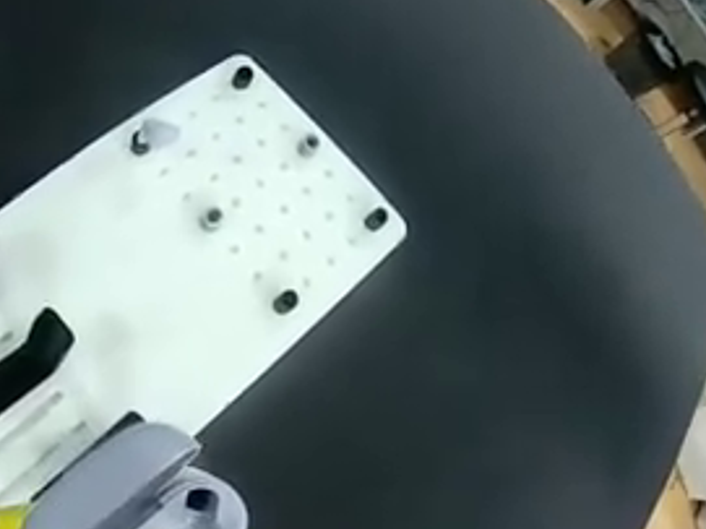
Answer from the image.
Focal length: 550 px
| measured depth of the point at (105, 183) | 276 millimeters. |
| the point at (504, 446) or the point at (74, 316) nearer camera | The point at (74, 316). |
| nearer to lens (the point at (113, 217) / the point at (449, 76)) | The point at (113, 217). |
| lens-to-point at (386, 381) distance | 318 millimeters. |
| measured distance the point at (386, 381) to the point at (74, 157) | 219 millimeters. |
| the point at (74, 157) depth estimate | 273 millimeters. |
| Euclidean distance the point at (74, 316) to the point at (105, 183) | 76 millimeters. |
